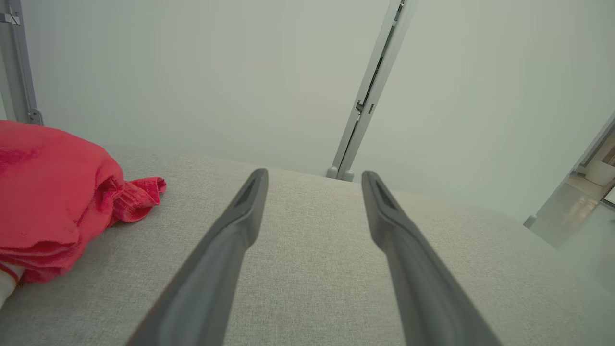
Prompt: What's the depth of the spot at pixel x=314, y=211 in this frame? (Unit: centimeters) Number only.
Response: 38

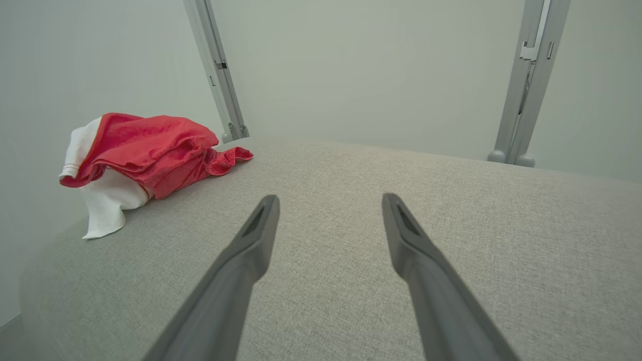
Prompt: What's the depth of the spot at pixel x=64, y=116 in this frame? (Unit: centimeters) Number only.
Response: 62

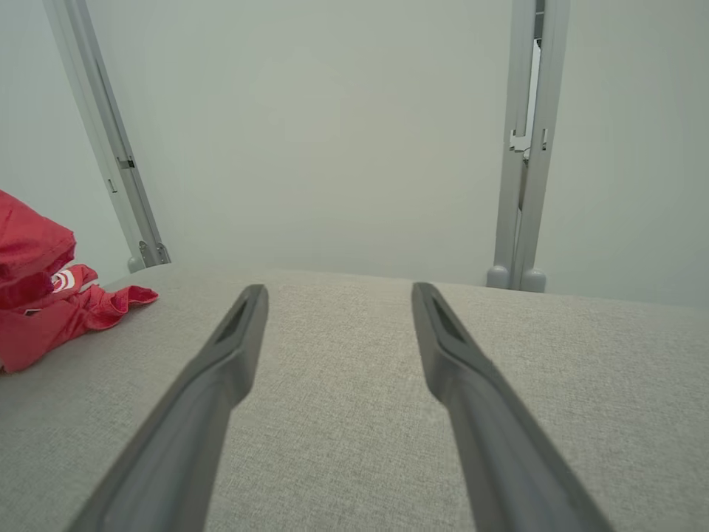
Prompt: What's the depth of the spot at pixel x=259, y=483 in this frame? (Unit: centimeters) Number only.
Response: 23

